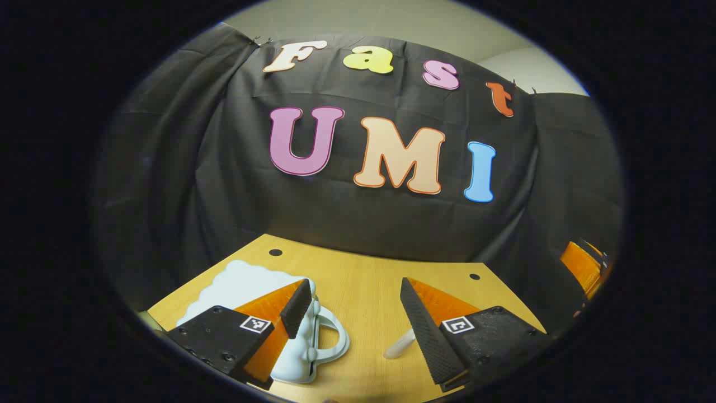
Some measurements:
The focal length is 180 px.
How far does the spot at <452, 244> lie from the point of view of this shot? Give it in meters. ~0.690 m.
Compute the depth of the spot at <322, 196> in camera coordinates. Give it in meters. ~0.645 m.
How far off is the spot at <377, 191> from whoever took this picture? Give it in meters. ~0.639 m.
Say how far the spot at <377, 191> is from the spot at <447, 92>. Give it in meters. ~0.564 m.
